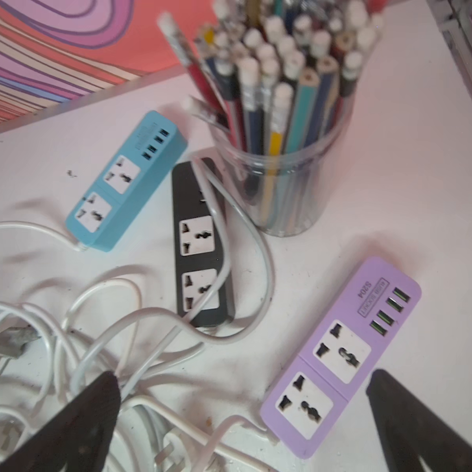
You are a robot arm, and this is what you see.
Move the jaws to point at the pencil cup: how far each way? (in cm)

right: 2.9, then up: 2.8

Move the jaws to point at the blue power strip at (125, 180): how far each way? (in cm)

left: 13.3, then up: 0.7

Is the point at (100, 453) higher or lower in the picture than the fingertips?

lower

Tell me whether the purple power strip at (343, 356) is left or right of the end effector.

right

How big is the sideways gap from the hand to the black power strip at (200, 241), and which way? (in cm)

left: 4.3

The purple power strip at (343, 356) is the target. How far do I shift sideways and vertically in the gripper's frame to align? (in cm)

right: 8.1, then down: 8.8

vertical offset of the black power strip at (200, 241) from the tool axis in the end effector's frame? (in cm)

down: 3.3

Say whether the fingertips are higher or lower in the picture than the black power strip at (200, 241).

lower

